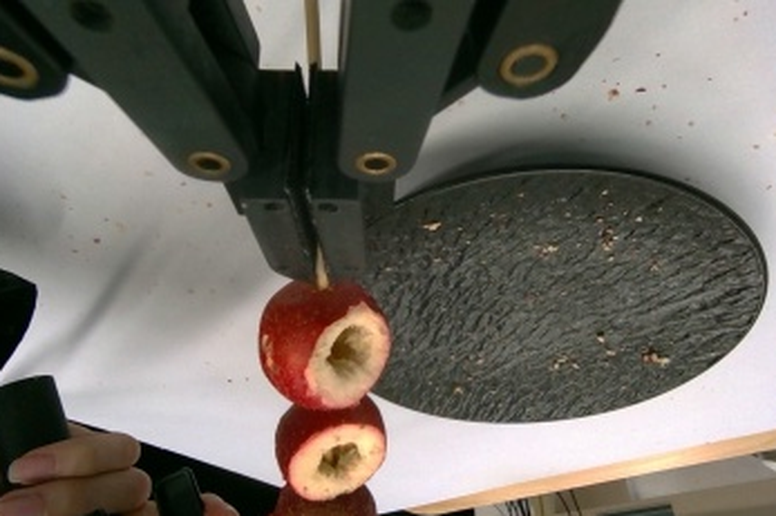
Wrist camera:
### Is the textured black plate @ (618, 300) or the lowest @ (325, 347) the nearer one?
The lowest.

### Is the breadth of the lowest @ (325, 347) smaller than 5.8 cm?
Yes.

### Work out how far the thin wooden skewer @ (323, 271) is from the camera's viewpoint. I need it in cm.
10.6 cm.

